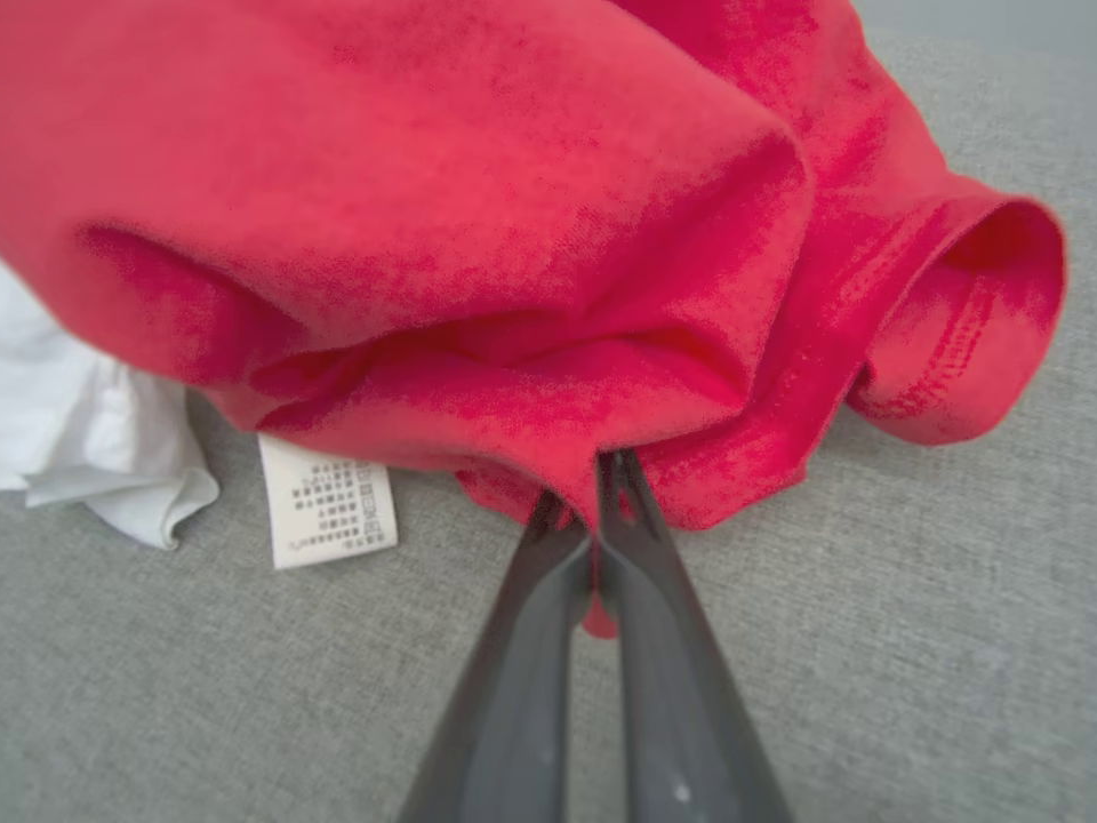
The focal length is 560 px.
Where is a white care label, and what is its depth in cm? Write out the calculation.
Location: (327, 513)
Edge pixels: (268, 503), (389, 488)
Size in the image = √((389 - 268)² + (503 - 488)²) = 122 px
Physical size ≈ 2.6 cm
Distance from the camera = focal length · physical size / size in the image = 560 · 2.6 / 122 = 11.9 cm
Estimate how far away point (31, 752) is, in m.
0.124
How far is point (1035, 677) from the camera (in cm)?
10.7
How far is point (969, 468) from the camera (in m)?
0.129
